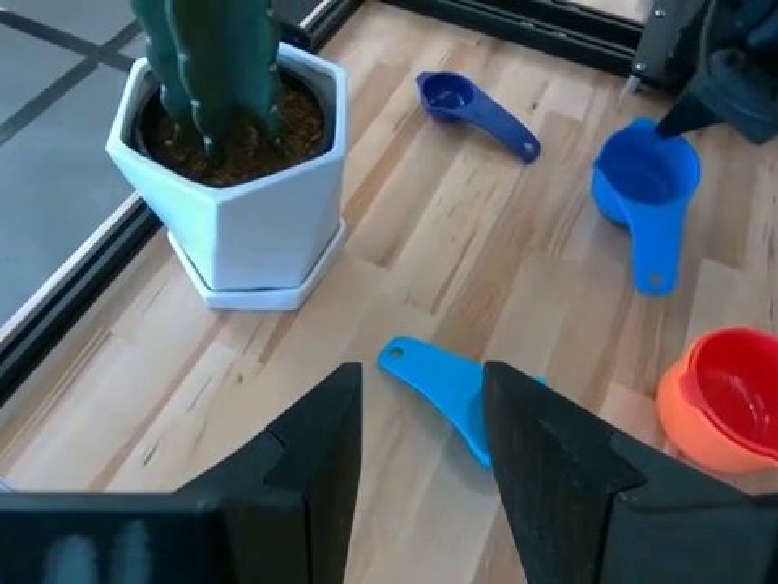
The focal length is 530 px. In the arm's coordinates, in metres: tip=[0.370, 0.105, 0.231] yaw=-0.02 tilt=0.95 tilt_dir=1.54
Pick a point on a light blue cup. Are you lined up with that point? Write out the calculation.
Light blue cup: pixel (645, 164)
Where the gripper would land if it went straight down: (391, 558)
Error right in the picture ≈ 0.215 m
Error up in the picture ≈ 0.293 m
Picture right, in the arm's axes = (cos(yaw), sin(yaw)) = (cos(-0.02), sin(-0.02)) = (1.000, -0.020)
Picture up, in the arm's axes = (-sin(yaw), cos(yaw)) = (0.020, 1.000)
Move = error right · picture right + error up · picture up = 0.215 · (1.000, -0.020) + 0.293 · (0.020, 1.000) = (0.221, 0.289) m
Target = tip + move = (0.370, 0.105) + (0.221, 0.289) = (0.591, 0.394) m
Distance to move = √(0.221² + 0.289²) = 0.364 m
Lined up (within 0.02 m)? 0.364 ≥ 0.02, so no
